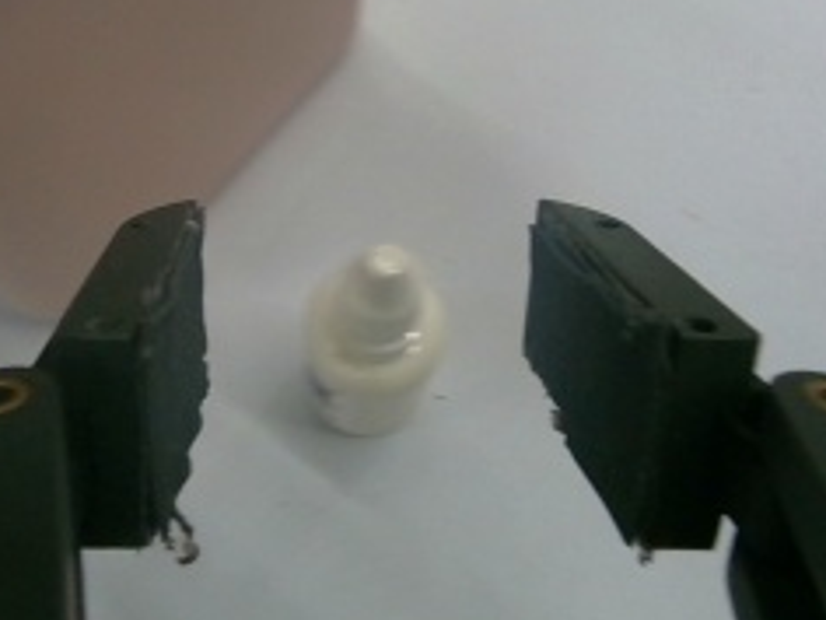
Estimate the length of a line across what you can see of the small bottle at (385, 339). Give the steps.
Physical size ≈ 2.9 cm
Opposite edges: (309, 339), (442, 339)
Apparent size = 442 − 309 = 133 px
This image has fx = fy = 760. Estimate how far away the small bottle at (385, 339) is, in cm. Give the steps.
Depth = focal length × physical size ÷ apparent size = 760 × 2.9 ÷ 133 = 16.6 cm
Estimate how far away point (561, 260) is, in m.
0.088
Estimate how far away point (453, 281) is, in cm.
22.2
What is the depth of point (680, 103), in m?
0.246
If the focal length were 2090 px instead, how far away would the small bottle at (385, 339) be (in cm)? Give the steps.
Depth = focal length × physical size ÷ apparent size = 2090 × 2.9 ÷ 133 = 45.6 cm
